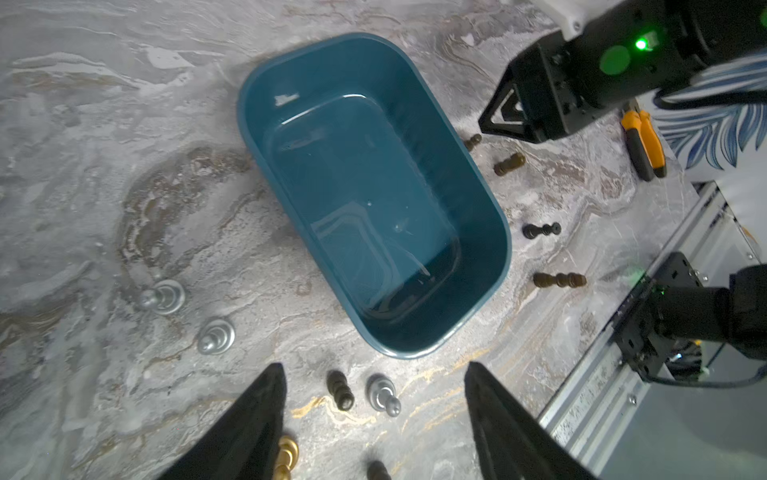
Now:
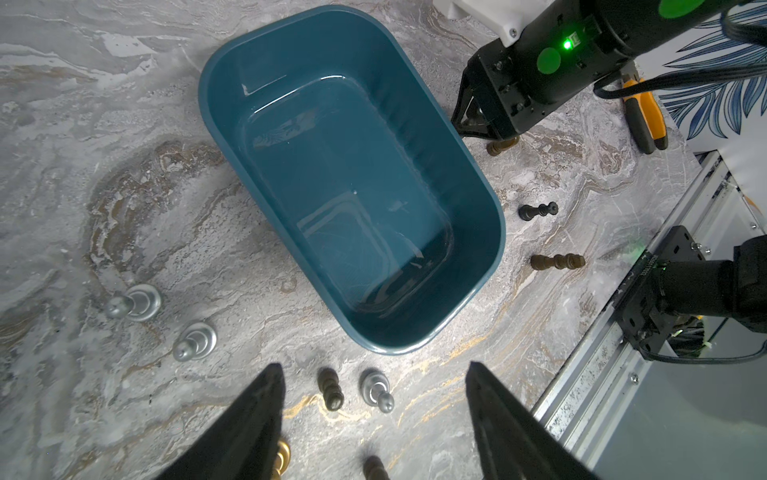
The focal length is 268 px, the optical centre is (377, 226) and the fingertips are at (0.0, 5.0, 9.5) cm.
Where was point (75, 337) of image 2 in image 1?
[103, 326]
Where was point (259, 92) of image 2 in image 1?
[288, 105]
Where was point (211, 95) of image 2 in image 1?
[248, 107]
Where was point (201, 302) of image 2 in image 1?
[222, 300]
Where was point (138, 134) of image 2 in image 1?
[173, 140]
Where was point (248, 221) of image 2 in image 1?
[269, 225]
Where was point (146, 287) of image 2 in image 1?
[172, 282]
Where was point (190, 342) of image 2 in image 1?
[213, 336]
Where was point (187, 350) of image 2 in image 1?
[211, 343]
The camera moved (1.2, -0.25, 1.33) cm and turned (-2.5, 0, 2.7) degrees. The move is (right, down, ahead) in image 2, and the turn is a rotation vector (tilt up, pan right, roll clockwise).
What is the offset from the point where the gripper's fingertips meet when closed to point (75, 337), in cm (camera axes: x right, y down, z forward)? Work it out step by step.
Match in image 1: (103, 326)
Lens distortion: small
With the camera's turn undone = (103, 326) rotated by (2.5, 0, -2.7) degrees = (112, 325)
Disparity in x = 112 − 75 = 37 px
Pixels from centre = 112 − 377 = -265 px
Depth = (focal length × move right − pixels from centre × move ahead) ÷ disparity = (268 × 1.2 − (-265) × 1.33) ÷ 37 = (321.6 − (-352.45)) ÷ 37 = 674.05 ÷ 37 = 18.2 cm
Right of the camera ≈ -20.6 cm
Down from the camera ≈ 7.1 cm
From the fingertips = (right, down, depth) − fingertips = (-20.6, 7.1, 18.2) − (0.0, 5.0, 9.5) = (-20.6, 2.1, 8.7) cm
Between the fingers? no
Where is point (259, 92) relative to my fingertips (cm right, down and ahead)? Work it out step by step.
Match in image 1: (288, 105)
Lens distortion: small, but non-square pixels can throw off triangulation
Depth ≈ 23.3 cm
Right of the camera ≈ -10.3 cm
Down from the camera ≈ -10.9 cm
From the fingertips = (right, down, depth) − fingertips = (-10.3, -10.9, 23.3) − (0.0, 5.0, 9.5) = (-10.3, -15.9, 13.8) cm
Between the fingers? no
